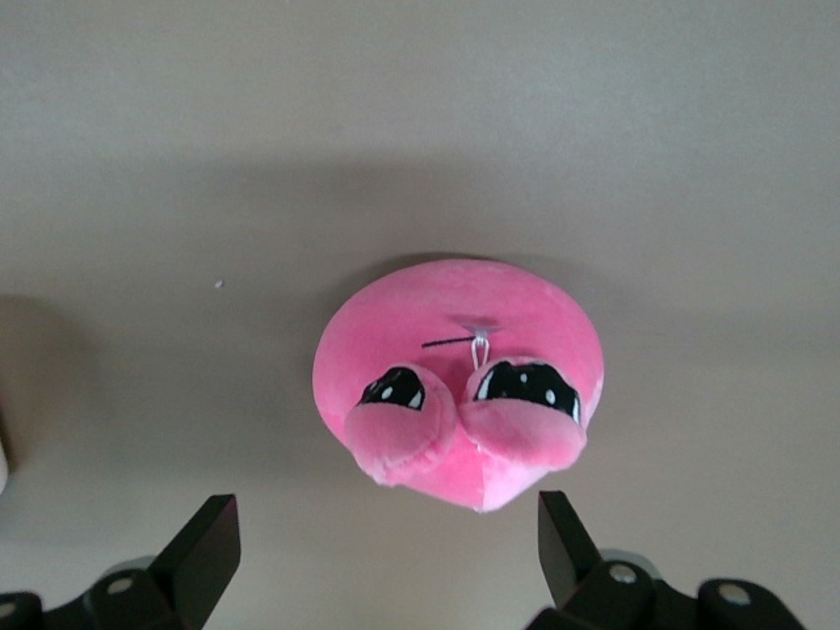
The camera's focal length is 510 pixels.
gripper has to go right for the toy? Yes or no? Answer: yes
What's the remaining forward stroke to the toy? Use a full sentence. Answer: In the gripper's forward direction, the gap from the tips to the toy measures 0.091 m.
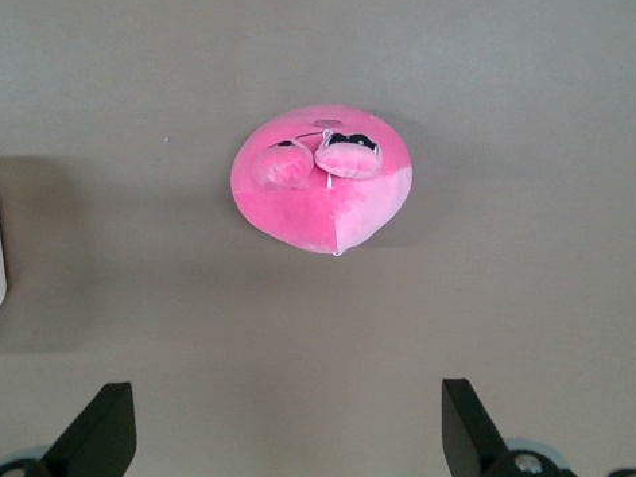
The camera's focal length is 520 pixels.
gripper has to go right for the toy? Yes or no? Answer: yes
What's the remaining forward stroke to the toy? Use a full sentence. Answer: In the gripper's forward direction, the gap from the tips to the toy measures 0.312 m.
